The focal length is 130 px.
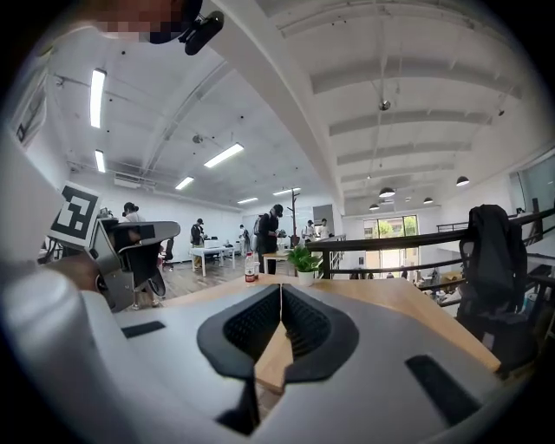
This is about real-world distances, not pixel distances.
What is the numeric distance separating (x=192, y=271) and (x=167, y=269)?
1.064 meters

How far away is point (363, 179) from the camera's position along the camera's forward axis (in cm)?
503.0

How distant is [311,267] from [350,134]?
397.7cm

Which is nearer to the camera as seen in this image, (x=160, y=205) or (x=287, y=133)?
(x=287, y=133)

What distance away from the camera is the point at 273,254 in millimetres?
2413

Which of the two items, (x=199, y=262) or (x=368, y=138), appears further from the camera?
(x=199, y=262)

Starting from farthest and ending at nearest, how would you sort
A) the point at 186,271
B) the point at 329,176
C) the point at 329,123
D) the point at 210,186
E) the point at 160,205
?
the point at 210,186 → the point at 160,205 → the point at 186,271 → the point at 329,123 → the point at 329,176

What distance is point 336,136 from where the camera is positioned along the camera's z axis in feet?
10.344

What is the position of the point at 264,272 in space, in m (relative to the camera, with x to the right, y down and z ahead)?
(-0.272, 0.950, 2.283)

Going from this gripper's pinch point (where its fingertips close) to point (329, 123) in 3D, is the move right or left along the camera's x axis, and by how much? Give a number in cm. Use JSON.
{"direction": "right", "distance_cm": 128.5}

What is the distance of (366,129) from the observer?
9.057 ft

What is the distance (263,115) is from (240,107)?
54.6 centimetres

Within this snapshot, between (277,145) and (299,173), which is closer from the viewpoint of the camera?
(277,145)

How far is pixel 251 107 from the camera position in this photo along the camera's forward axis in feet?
7.330

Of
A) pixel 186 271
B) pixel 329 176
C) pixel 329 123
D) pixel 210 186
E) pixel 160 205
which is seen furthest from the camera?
pixel 210 186

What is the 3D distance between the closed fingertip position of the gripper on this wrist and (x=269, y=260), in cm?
253.1

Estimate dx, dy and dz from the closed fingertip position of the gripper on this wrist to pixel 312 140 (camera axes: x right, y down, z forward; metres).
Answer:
(0.387, -0.981, 1.266)

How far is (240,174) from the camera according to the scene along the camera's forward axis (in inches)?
208.79

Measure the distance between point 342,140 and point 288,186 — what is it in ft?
12.231

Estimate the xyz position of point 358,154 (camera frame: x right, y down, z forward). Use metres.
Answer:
(2.777, -2.324, 3.961)

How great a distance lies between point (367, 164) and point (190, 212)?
7.733 meters

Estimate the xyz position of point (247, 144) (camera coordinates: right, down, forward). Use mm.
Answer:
(-946, -2231, 3480)

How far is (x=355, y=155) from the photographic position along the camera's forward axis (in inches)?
157.77

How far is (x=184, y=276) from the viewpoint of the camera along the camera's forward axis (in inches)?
124.60

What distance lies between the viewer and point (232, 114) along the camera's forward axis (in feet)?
7.753

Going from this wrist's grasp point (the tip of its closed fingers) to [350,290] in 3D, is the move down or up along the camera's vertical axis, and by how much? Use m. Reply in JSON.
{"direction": "down", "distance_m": 0.367}

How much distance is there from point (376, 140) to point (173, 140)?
582.6cm
